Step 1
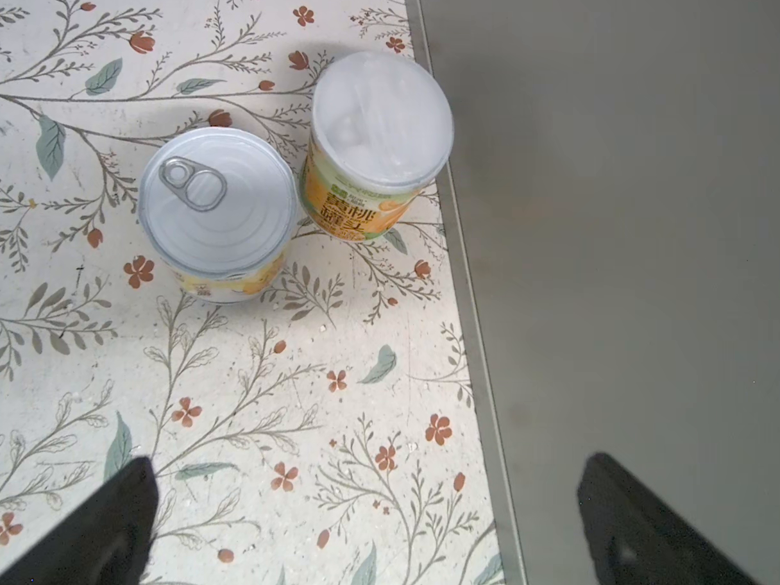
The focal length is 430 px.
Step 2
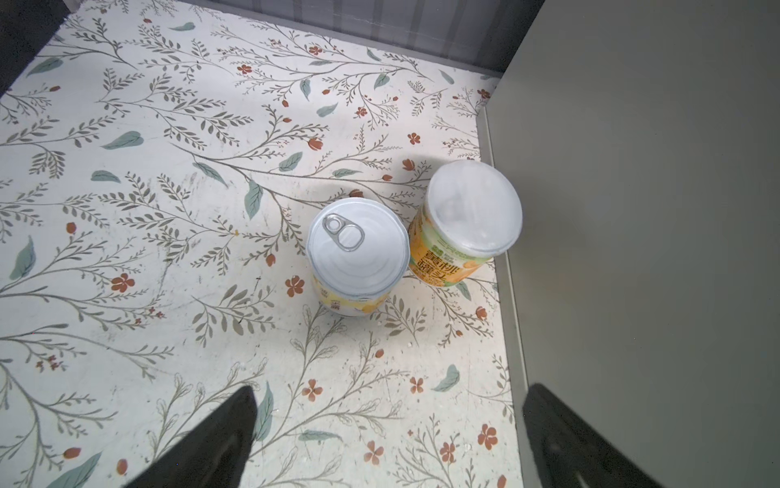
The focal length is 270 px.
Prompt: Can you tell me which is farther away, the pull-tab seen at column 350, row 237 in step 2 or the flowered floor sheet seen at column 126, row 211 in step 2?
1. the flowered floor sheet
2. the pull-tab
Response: 1.

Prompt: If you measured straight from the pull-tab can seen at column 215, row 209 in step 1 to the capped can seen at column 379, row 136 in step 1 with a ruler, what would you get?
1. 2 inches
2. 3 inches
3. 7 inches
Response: 2.

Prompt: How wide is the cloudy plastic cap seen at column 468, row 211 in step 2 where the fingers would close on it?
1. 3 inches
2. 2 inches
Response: 1.

